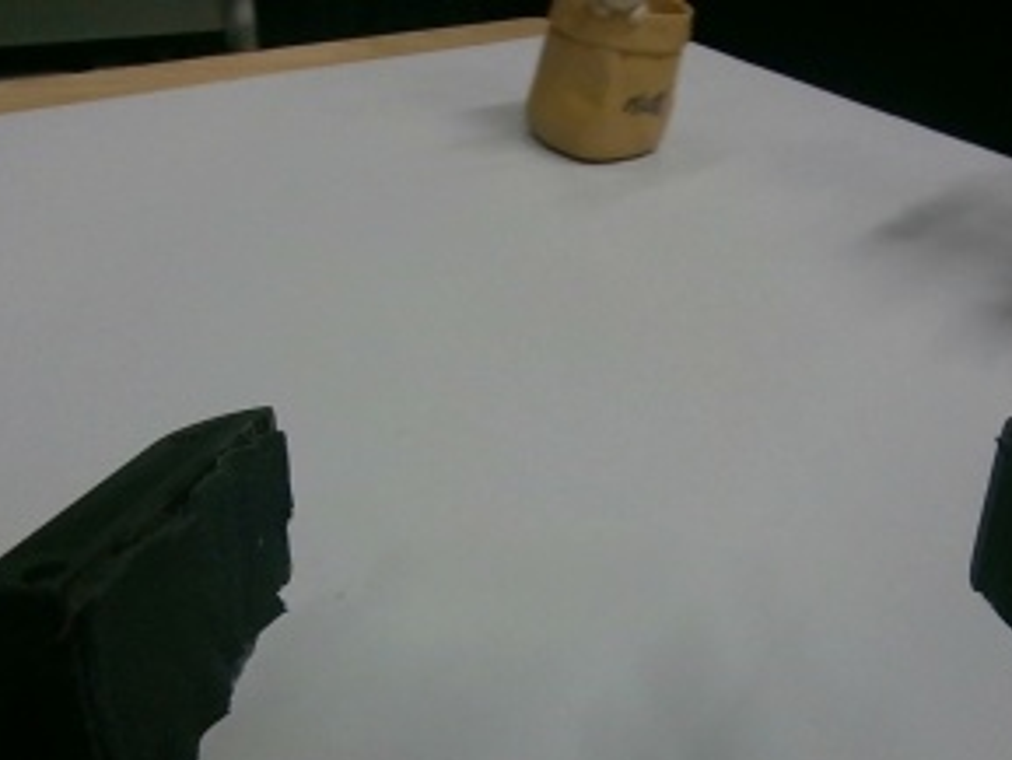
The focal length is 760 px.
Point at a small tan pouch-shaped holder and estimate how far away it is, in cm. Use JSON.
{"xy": [607, 61], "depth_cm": 38.9}
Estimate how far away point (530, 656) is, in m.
0.18
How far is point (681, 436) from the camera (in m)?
0.26
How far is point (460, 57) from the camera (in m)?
0.54
